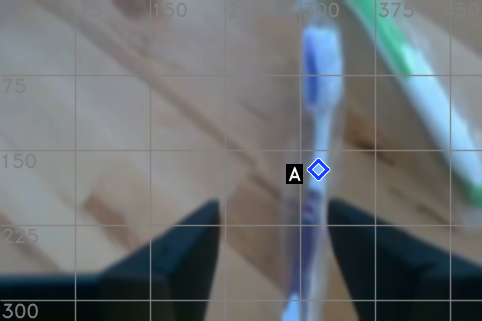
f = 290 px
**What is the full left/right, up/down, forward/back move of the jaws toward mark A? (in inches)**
right by 0.8, then up by 0.2, then forward by 0.9

